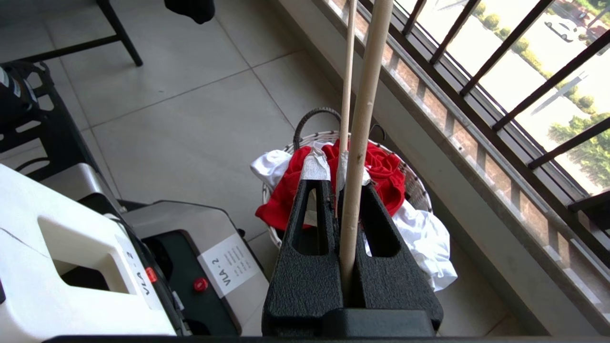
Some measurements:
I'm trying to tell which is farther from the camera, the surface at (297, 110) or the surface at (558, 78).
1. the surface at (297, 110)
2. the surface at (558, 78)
1.
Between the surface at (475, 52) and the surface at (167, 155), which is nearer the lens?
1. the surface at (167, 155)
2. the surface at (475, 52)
2.
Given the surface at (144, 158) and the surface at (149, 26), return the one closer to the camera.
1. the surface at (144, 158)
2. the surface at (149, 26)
1.
